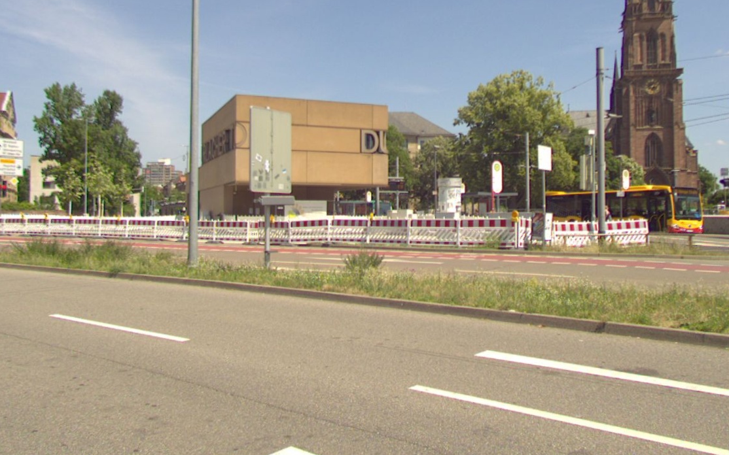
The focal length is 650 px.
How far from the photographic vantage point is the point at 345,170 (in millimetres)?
37678

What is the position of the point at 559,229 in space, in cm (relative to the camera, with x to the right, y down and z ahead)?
(691, 5, 2309)

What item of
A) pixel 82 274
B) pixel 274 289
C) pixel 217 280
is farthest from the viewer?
pixel 82 274

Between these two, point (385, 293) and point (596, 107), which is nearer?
point (385, 293)

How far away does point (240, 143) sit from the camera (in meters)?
35.4

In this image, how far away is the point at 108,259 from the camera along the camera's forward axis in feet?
48.7

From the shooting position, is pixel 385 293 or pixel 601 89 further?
pixel 601 89

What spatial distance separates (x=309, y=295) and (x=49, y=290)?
17.7ft

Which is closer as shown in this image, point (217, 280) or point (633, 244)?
point (217, 280)

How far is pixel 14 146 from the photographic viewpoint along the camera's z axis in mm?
42697

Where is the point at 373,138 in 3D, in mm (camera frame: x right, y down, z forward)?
(515, -5152, 38371)

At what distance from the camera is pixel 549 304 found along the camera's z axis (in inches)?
340

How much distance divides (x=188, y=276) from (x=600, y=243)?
50.0 feet

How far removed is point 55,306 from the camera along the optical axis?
32.9ft

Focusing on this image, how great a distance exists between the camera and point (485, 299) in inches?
359

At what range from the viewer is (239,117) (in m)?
35.3

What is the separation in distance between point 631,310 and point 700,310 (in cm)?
83

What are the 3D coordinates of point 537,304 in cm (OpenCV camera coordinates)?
(231, 99, 877)

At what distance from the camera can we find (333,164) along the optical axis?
37.4 meters

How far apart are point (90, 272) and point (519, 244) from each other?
42.9 ft

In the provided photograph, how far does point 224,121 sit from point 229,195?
14.0 feet

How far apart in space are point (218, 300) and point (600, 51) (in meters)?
18.3

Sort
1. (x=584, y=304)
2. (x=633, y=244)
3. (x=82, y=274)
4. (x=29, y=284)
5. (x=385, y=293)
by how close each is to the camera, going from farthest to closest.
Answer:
(x=633, y=244) → (x=82, y=274) → (x=29, y=284) → (x=385, y=293) → (x=584, y=304)
